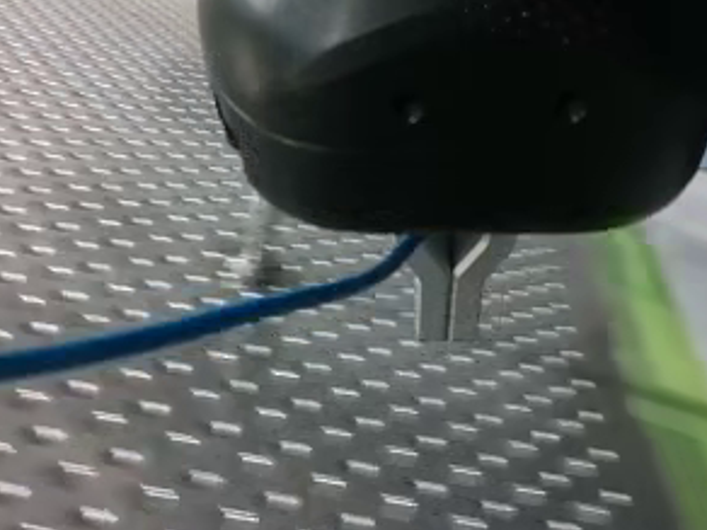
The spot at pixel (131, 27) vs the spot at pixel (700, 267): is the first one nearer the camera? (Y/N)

N

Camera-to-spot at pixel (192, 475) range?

19.1 cm

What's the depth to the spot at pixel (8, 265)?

24.9 cm

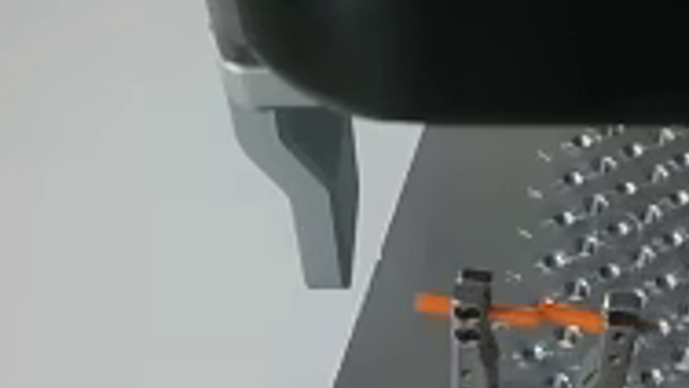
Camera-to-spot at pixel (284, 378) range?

38.6 cm

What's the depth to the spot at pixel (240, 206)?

44.0 cm

